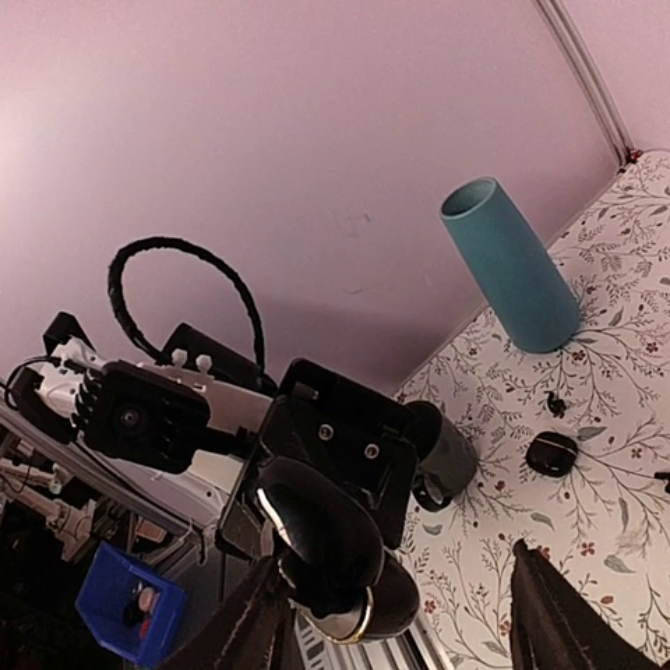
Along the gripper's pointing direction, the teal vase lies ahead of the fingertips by 41.6 centimetres.
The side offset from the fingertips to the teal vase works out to 14.2 centimetres right.
